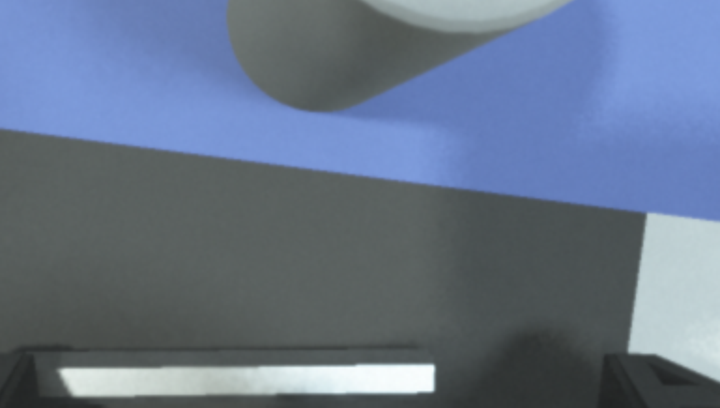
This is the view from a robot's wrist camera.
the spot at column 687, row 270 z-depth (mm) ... 135
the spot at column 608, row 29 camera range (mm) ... 133
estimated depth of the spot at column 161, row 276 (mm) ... 123
